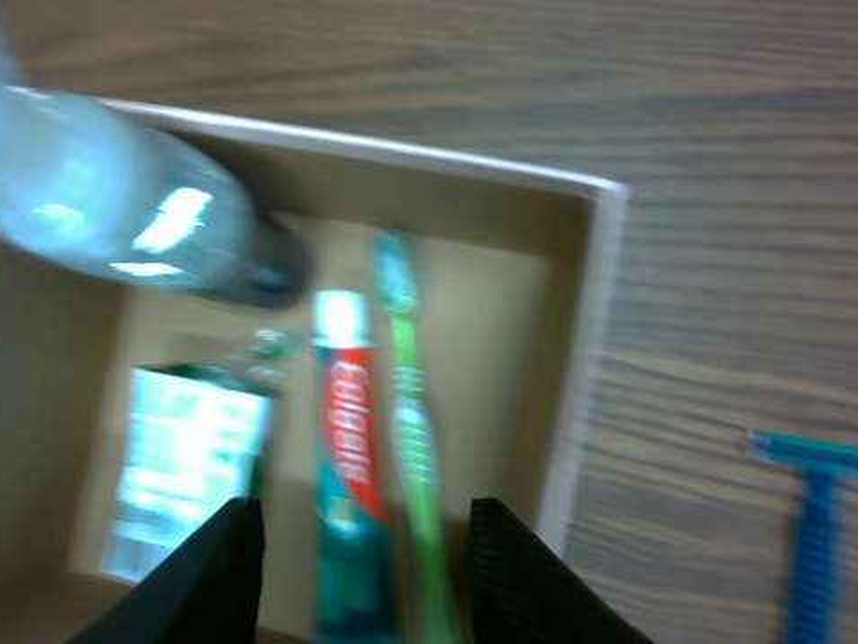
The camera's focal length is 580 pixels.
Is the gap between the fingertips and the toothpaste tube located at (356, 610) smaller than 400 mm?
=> Yes.
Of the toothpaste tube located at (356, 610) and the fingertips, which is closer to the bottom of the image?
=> The toothpaste tube located at (356, 610).
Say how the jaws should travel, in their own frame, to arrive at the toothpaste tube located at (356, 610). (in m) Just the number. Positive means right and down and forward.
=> 0.001, 0.132, 0.091
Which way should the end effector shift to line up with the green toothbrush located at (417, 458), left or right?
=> right
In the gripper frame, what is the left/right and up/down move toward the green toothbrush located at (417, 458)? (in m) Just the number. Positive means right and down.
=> 0.026, 0.082
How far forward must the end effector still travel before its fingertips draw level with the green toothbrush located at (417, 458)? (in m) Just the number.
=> 0.124
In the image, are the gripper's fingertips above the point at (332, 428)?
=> No.
